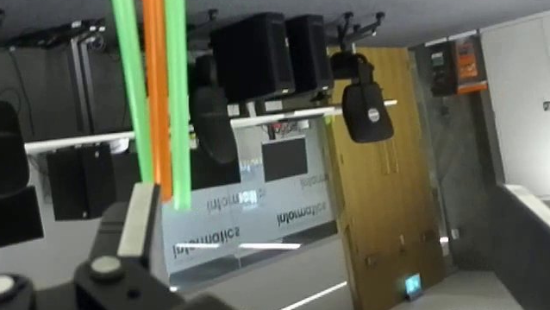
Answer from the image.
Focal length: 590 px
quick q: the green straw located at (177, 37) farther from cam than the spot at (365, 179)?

No

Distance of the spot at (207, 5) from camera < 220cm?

No

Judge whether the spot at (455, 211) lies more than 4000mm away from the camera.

Yes

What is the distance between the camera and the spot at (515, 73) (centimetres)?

672.8

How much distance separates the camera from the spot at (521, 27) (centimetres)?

660.7

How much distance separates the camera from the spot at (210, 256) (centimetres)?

496.6

